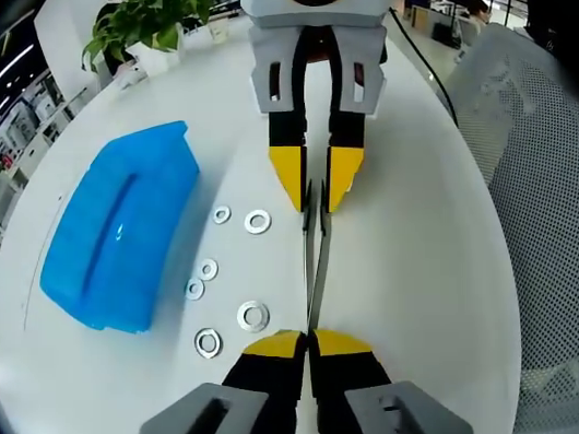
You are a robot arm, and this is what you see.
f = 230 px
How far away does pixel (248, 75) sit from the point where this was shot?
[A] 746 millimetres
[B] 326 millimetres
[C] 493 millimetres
B

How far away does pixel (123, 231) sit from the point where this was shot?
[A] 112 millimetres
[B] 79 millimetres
A

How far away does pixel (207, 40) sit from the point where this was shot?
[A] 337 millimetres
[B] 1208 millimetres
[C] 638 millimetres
C

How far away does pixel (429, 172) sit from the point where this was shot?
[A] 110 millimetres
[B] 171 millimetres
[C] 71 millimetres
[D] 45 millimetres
B

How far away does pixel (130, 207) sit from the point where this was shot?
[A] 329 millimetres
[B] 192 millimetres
B

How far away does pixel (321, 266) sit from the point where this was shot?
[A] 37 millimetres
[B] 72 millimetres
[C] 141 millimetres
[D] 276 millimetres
C

